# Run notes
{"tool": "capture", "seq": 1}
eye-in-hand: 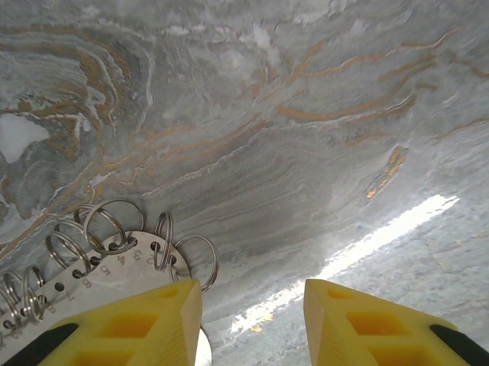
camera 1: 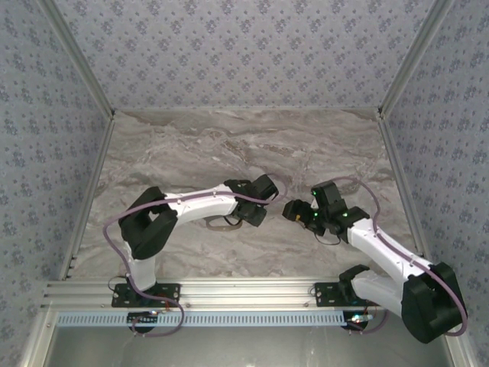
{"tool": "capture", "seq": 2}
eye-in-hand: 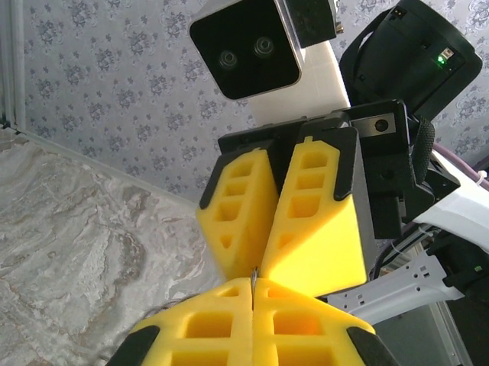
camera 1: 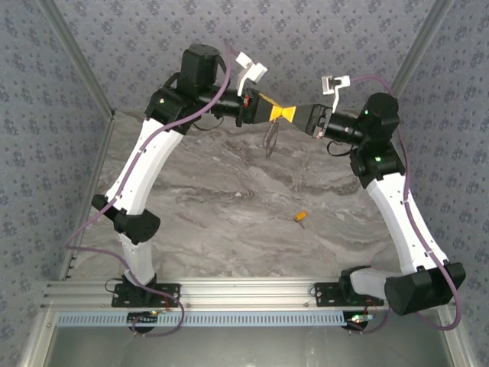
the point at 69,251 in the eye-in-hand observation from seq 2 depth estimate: 53.7 cm
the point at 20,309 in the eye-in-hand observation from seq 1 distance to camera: 13.0 cm
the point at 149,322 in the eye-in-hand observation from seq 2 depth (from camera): 6.6 cm
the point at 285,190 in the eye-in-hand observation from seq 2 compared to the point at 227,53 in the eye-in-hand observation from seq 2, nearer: The point at 285,190 in the eye-in-hand observation from seq 2
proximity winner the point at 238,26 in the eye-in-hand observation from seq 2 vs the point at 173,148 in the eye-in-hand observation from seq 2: The point at 238,26 in the eye-in-hand observation from seq 2
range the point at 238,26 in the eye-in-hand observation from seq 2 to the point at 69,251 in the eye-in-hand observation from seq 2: 55.4 cm
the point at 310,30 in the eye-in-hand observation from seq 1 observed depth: 11.2 cm
